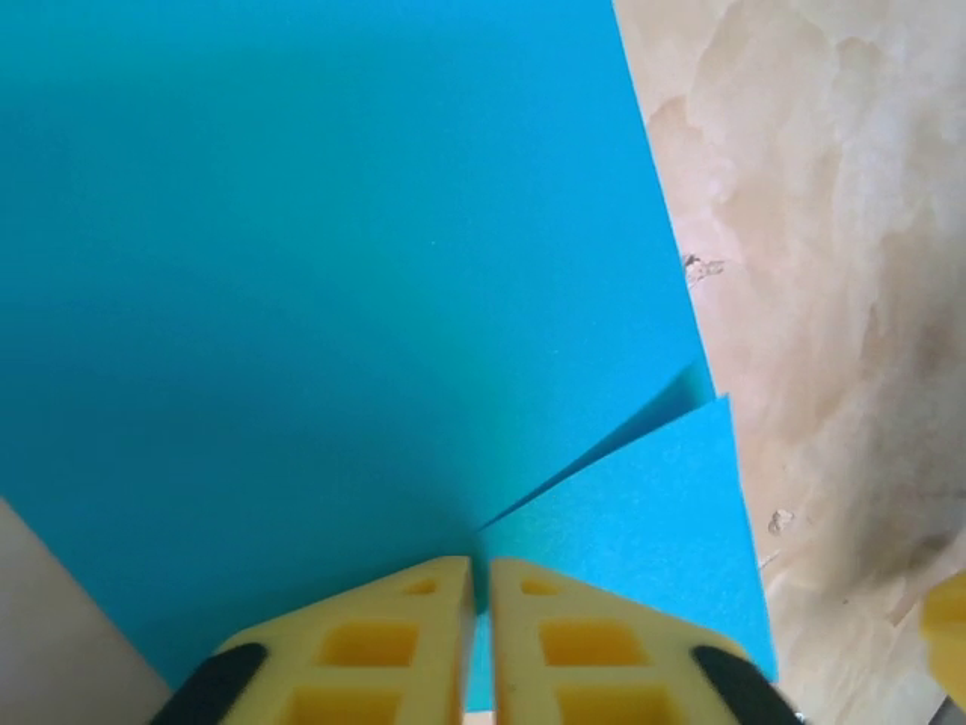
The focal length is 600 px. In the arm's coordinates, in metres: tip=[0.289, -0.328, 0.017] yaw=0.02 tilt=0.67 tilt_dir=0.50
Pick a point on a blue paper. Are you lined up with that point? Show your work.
Blue paper: at (649, 527)
Going straight down, the gripper lands at: (470, 578)
Offset right in the image ≈ 0.042 m
Offset up in the image ≈ -0.002 m
Image right, in the arm's axes = (cos(yaw), sin(yaw)) = (cos(0.02), sin(0.02)) = (1.000, 0.020)
Image up, in the arm's axes = (-sin(yaw), cos(yaw)) = (-0.020, 1.000)
Move = offset right × image right + offset up × image up = 0.042 × (1.000, 0.020) + (-0.002) × (-0.020, 1.000) = (0.042, -0.001) m
Target = tip + move = (0.289, -0.328) + (0.042, -0.001) = (0.331, -0.329) m
Length of the move = √(0.042² + (-0.001)²) = 0.042 m
Lined up (within 0.02 m)? 0.042 ≥ 0.02, so no
